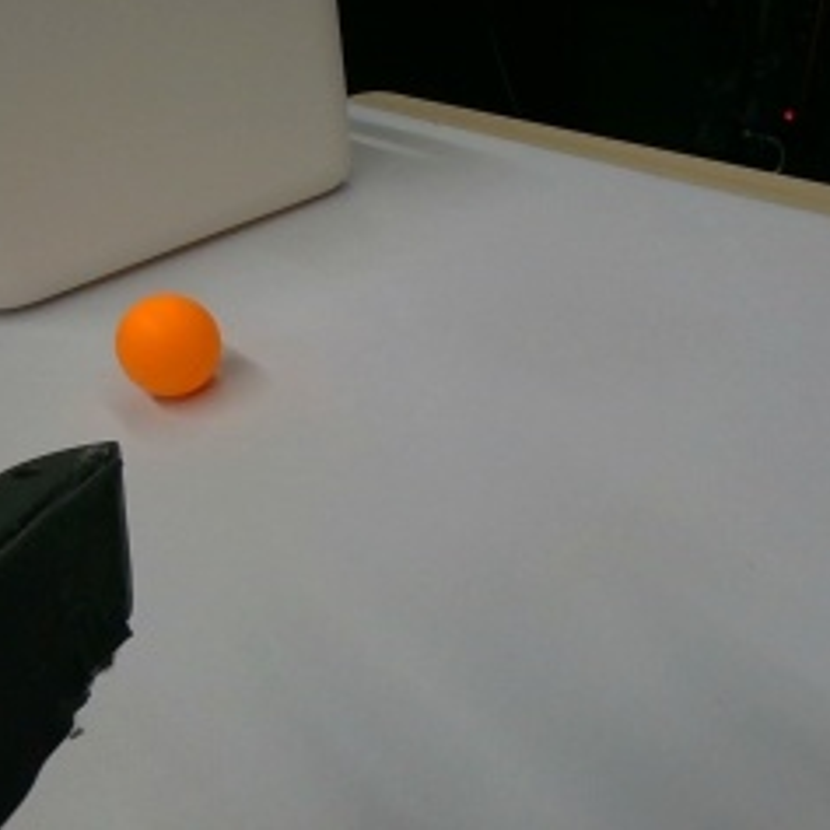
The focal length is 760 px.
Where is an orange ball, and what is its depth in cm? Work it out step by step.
Pixel: (169, 337)
Opposite edges: (168, 295), (168, 397)
Apparent span = 397 - 295 = 102 px
Actual span ≈ 3.9 cm
Depth = focal length * actual span / apparent span = 760 * 3.9 / 102 = 29.1 cm
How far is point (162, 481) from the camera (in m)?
0.265
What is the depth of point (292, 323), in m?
0.349
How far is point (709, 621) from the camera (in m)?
0.196
